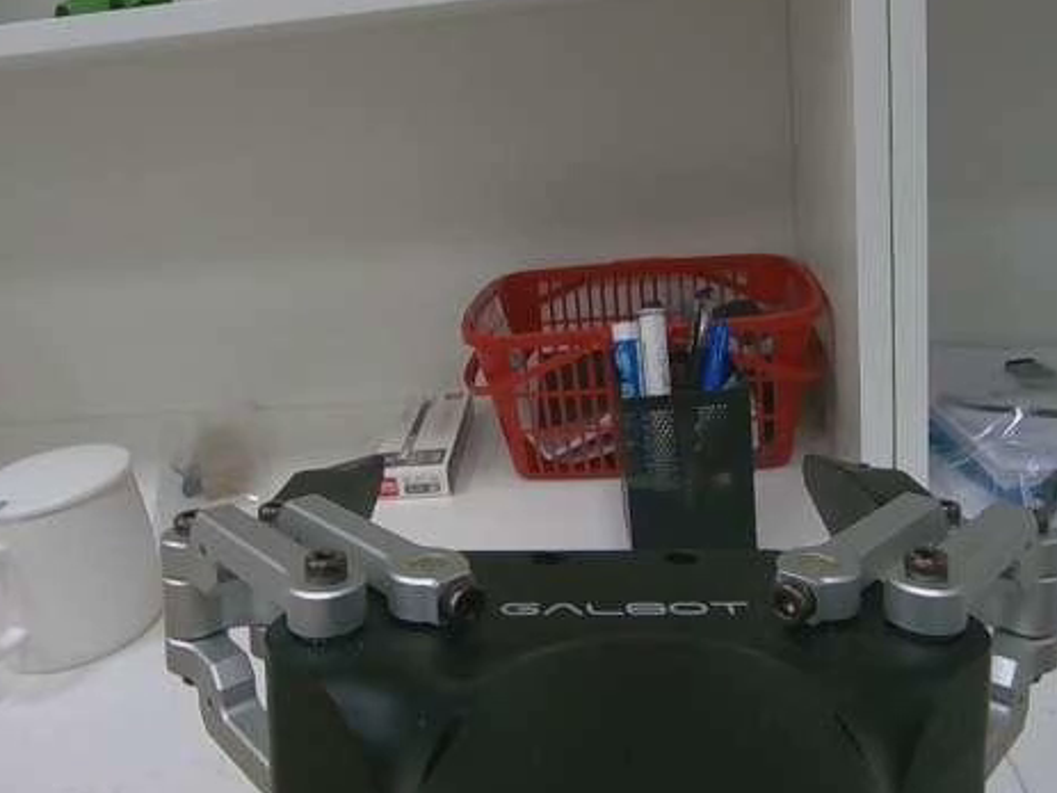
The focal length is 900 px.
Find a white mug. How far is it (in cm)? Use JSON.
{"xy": [67, 567], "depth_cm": 47.5}
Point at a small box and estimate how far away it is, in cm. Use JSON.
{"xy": [421, 453], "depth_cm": 65.3}
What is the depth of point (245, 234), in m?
0.789
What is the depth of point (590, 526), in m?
0.573
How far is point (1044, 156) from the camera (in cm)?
70.0
